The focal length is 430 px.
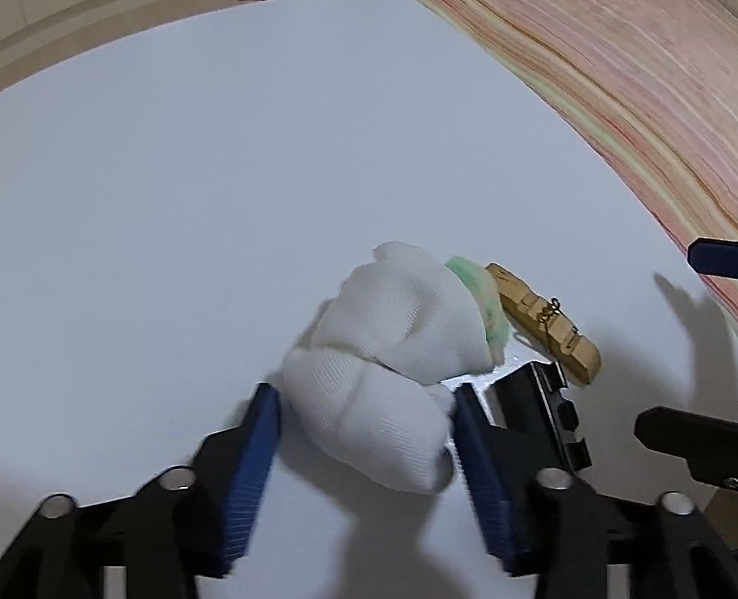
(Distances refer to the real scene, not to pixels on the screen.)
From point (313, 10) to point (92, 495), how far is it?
0.30 metres

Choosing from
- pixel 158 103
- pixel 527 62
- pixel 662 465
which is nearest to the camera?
pixel 662 465

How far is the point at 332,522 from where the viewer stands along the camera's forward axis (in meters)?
0.11

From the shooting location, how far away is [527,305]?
0.15 m

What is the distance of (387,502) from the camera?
0.12 metres

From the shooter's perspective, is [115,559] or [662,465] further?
[662,465]

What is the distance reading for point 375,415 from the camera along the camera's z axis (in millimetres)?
105

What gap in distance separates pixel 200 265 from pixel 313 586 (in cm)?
11.3

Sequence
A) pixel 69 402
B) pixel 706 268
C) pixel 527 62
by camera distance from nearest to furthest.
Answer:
pixel 69 402, pixel 706 268, pixel 527 62

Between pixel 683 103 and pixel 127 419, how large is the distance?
71.6 centimetres

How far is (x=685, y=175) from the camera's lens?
37.8 cm

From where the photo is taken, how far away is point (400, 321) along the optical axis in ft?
0.40

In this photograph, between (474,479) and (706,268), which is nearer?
(474,479)

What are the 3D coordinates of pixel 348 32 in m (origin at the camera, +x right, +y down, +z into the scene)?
(-0.013, -0.169, 0.234)

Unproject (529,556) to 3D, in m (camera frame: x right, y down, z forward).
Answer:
(0.028, 0.046, 0.063)

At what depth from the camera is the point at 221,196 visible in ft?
0.53

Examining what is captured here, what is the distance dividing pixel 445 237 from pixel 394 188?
0.03m

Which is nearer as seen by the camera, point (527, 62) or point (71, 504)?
point (71, 504)

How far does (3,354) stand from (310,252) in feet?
0.41

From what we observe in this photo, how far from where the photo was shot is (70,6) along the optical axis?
2.905 ft

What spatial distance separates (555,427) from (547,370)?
0.02 metres

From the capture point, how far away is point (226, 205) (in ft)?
0.52

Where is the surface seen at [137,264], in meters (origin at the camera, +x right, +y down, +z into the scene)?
(-0.085, -0.013, 0.141)
